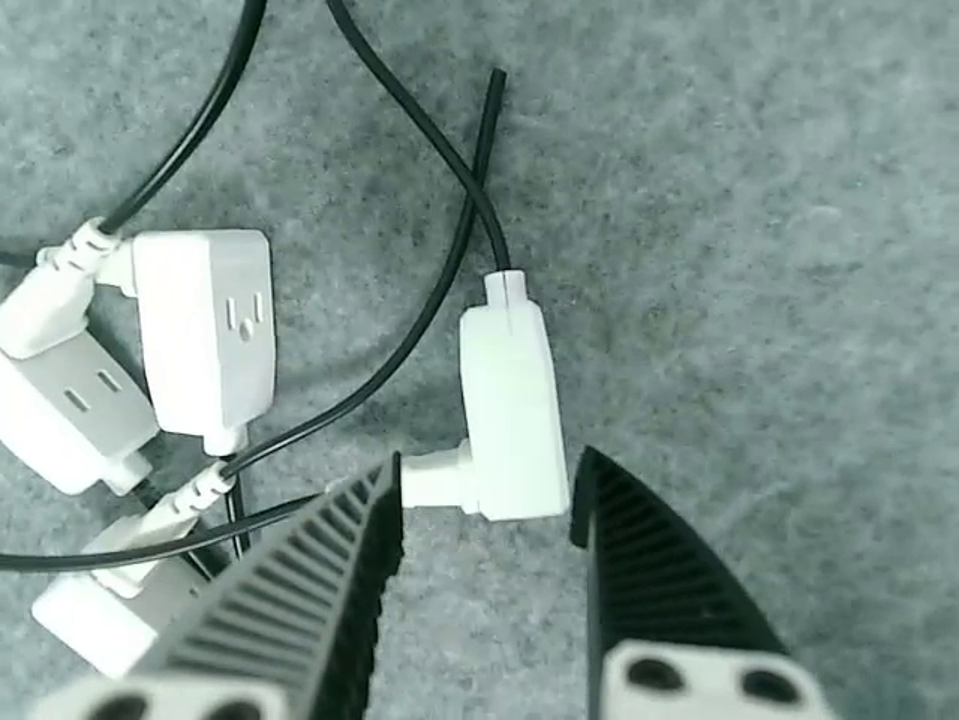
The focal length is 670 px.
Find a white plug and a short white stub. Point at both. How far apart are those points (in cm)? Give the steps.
White plug: at (513, 390), depth ≈ 15.2 cm
Short white stub: at (432, 480), depth ≈ 15.9 cm
Difference across the image ≈ 2.9 cm
Depth difference = 15.9 - 15.2 = 0.7 cm
Total distance = √(difference across the image² + depth difference²) = √(2.9² + 0.7²) = 3.0 cm
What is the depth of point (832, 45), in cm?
15.7
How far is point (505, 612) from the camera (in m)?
0.191
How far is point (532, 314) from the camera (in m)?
0.152
